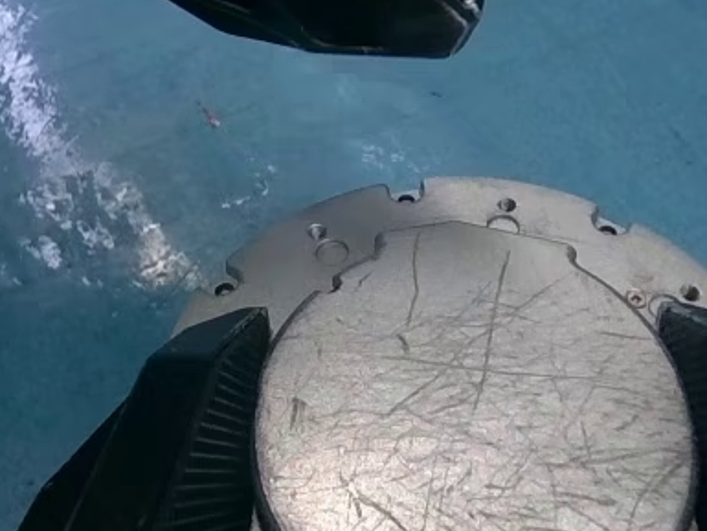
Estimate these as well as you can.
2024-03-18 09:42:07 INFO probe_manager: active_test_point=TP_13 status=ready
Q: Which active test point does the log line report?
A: The log line reports TP_13 as the active test point.
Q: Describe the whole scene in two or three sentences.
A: A scratched, round, silver-grey metal disc sits over a wider metal plate with holes and notches around its rim. Dark gripper fingers are on either side of the disc, and another dark part shows at the top edge. The surface beneath is blue and worn, with bright glare and pale scuffs on the left.
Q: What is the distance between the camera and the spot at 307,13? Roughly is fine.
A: 9cm.
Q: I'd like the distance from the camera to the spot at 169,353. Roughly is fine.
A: 8cm.
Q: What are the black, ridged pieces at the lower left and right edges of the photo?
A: They are the fingers of the gripper.
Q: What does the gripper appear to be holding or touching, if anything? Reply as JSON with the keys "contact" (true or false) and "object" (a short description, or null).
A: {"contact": true, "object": "scratched round silver-grey metal disc"}
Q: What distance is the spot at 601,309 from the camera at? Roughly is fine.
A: 10cm.
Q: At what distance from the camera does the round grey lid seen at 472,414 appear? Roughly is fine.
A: 9cm.
